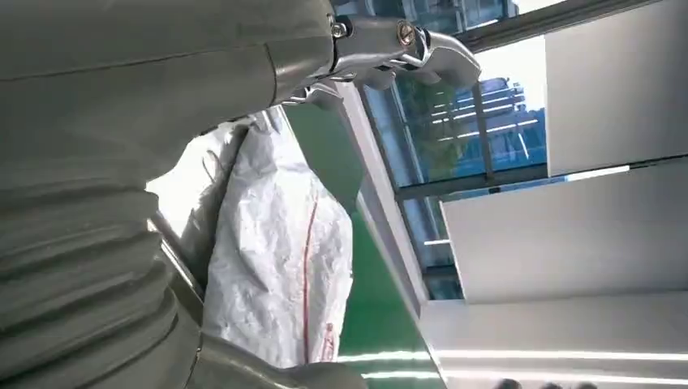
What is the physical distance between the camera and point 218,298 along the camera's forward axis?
0.260 metres

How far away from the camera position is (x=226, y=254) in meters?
0.278

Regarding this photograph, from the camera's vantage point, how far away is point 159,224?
237mm

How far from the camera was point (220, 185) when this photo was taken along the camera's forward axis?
30.3 centimetres
